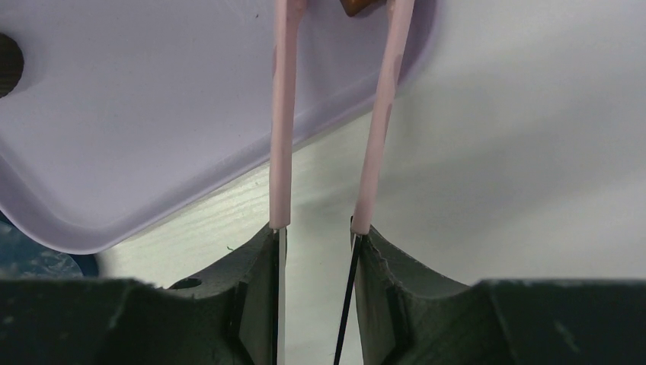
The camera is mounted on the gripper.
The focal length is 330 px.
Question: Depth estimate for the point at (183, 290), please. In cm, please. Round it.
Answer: 7 centimeters

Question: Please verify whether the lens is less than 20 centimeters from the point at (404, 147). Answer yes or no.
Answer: yes

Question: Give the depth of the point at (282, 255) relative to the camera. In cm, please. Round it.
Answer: 13 centimeters

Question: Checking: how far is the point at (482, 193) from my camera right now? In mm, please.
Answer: 158 millimeters

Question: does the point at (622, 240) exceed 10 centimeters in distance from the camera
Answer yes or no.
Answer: yes

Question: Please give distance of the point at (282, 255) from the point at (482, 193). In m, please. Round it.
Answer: 0.10 meters

